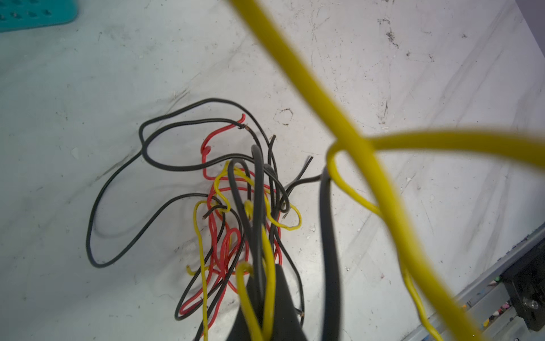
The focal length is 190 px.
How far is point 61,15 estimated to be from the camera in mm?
175

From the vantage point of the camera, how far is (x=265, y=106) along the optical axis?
219 mm

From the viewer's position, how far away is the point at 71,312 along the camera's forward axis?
15.3cm

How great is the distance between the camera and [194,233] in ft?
0.59

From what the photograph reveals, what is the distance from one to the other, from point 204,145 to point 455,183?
0.33 metres

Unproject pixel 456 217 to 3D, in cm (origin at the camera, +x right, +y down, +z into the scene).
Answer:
(25.0, 6.1, 25.4)

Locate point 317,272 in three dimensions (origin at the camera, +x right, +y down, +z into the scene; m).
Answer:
(0.052, 0.102, 0.201)

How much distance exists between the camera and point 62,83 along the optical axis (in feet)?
0.58

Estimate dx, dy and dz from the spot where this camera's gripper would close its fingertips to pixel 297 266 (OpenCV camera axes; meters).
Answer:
(0.031, 0.043, 0.103)

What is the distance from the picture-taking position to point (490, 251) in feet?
0.85

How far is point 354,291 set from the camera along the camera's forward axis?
0.21m

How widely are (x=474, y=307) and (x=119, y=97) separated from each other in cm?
46.5

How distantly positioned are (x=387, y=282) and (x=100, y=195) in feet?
1.00

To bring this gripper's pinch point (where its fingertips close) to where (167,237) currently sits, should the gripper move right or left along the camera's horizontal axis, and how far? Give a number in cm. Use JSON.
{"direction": "left", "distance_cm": 9.1}

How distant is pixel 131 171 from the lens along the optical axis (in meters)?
0.18

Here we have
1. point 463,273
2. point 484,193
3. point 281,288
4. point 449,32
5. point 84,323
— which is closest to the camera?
point 281,288

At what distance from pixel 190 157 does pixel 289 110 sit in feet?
0.39

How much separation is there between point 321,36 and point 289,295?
0.923ft

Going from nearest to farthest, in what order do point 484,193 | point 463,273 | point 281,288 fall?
point 281,288 < point 463,273 < point 484,193

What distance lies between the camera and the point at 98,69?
186mm

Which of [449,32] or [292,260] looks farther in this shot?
[449,32]

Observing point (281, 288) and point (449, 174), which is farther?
point (449, 174)

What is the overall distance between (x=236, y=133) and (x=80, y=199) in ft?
0.48

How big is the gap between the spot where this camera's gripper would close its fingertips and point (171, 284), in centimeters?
12.3

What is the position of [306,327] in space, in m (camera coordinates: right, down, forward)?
(0.038, 0.147, 0.189)

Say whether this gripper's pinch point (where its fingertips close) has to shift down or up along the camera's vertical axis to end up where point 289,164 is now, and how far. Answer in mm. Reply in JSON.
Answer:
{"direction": "up", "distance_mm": 55}

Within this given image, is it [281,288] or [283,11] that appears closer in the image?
[281,288]
